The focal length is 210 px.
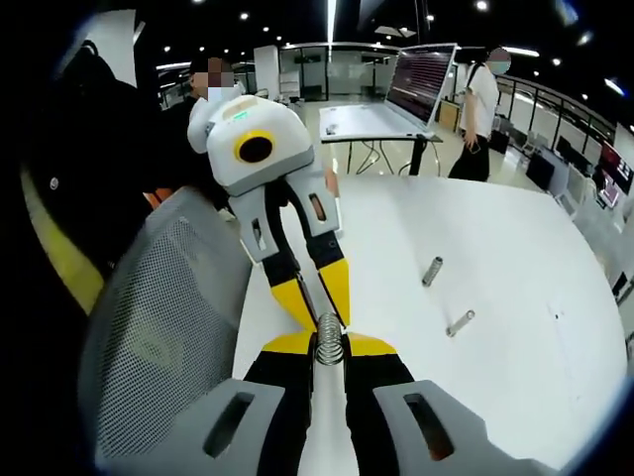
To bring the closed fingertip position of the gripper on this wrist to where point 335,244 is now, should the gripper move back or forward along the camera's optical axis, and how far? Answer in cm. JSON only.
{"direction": "forward", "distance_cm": 2.1}

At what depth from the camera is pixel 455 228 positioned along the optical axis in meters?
0.386

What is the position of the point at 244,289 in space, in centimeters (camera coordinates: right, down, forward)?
(-13.3, 7.6, 31.9)

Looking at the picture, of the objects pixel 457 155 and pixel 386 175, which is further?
pixel 457 155

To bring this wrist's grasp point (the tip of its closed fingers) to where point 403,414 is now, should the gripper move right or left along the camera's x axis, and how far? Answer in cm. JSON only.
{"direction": "right", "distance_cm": 1.9}

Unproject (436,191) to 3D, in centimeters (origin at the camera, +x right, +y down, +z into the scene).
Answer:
(29.1, -13.3, 48.7)

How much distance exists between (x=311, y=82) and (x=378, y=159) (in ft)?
13.625

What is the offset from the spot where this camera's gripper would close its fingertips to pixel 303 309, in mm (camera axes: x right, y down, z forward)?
(-19, -15, 16)

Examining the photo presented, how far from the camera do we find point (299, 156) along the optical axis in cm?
14.5

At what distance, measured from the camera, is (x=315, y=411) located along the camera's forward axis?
18.2 cm

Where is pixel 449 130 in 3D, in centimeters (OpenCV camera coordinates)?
(288.5, -261.9, 376.6)

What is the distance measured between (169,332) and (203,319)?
56mm

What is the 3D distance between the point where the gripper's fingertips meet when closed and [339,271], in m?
0.046

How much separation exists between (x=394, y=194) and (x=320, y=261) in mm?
391

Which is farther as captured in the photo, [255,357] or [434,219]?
[434,219]

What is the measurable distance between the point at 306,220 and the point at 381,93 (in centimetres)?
608.7

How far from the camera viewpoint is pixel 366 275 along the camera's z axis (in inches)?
12.47

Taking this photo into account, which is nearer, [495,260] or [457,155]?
[495,260]

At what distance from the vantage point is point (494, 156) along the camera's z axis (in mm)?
3044

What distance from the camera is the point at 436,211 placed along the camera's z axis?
42.6 centimetres

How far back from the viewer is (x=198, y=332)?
219mm

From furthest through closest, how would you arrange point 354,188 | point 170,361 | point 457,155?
point 457,155
point 354,188
point 170,361

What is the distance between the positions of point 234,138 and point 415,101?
51.1 cm

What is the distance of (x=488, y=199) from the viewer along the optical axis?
468mm

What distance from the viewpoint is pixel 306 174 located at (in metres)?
0.161

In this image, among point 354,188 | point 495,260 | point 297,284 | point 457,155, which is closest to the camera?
point 297,284
